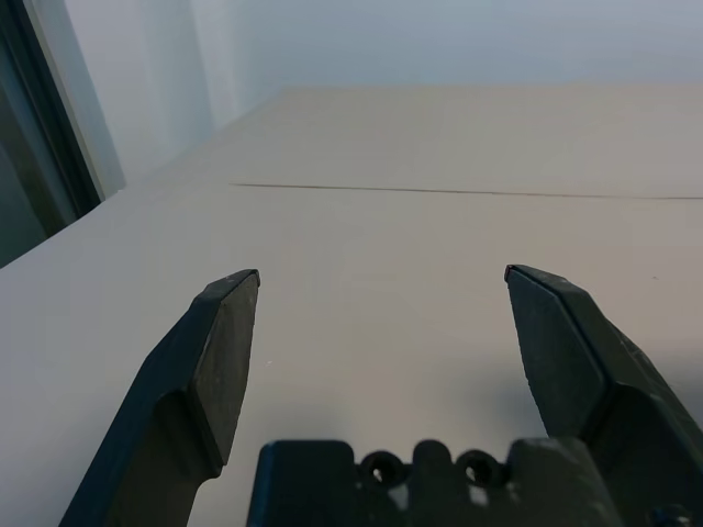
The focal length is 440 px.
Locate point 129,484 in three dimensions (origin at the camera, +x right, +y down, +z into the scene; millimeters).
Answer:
(-33, 32, 63)

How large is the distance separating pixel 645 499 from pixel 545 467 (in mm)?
23

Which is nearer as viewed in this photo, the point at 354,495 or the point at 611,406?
the point at 354,495

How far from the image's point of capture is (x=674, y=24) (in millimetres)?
721

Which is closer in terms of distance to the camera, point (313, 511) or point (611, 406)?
point (313, 511)

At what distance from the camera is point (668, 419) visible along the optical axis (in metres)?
0.066

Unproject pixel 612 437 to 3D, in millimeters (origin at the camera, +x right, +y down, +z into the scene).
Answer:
(47, 31, 78)

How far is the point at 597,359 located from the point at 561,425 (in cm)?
1.9

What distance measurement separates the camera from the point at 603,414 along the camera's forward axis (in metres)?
0.077

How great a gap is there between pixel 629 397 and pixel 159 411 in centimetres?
8.0

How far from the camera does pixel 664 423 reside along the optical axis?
67mm

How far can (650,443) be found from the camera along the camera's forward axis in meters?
0.069

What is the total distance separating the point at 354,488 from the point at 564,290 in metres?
0.065

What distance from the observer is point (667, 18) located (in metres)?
0.719

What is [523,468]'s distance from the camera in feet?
0.200

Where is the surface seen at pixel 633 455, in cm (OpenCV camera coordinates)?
(4.8, 3.2, 7.3)

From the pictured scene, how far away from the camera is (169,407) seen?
7.5cm

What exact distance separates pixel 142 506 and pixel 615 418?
0.264ft

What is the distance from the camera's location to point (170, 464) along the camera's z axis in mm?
75
